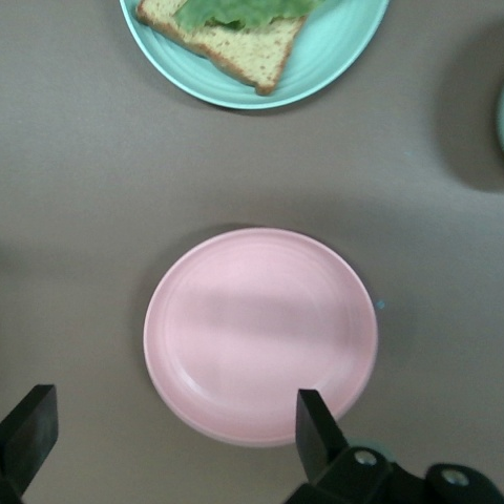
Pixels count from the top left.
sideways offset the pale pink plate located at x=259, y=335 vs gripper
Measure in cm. right 6.2 centimetres
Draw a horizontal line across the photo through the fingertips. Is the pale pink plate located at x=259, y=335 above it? yes
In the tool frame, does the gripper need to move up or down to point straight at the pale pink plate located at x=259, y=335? down
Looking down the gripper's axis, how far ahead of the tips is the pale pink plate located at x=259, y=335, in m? about 0.206 metres
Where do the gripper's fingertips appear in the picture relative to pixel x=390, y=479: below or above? above
